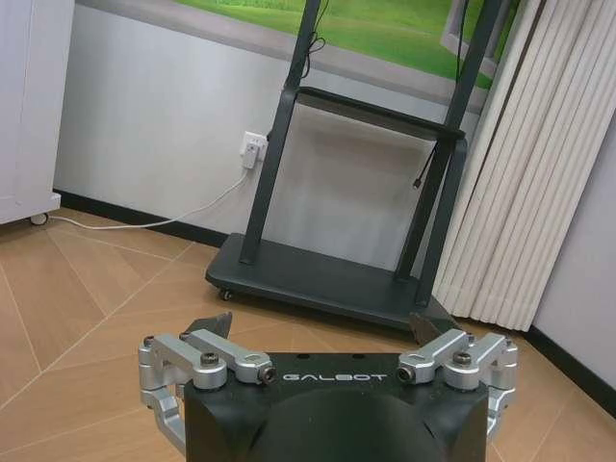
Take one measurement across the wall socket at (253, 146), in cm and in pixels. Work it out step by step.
Physical size: about 12.2 cm
Edges: (248, 167), (257, 134)
Size in the image = sqrt((257 - 248)^2 + (167 - 134)^2) = 34 px
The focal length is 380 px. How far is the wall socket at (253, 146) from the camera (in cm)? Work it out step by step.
Depth = focal length * physical size / size in the image = 380 * 12.2 / 34 = 136.4 cm
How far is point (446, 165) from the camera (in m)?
1.20
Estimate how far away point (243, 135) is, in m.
1.31
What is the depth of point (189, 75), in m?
1.27
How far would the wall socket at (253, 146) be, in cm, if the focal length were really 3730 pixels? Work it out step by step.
Depth = focal length * physical size / size in the image = 3730 * 12.2 / 34 = 1338.4 cm
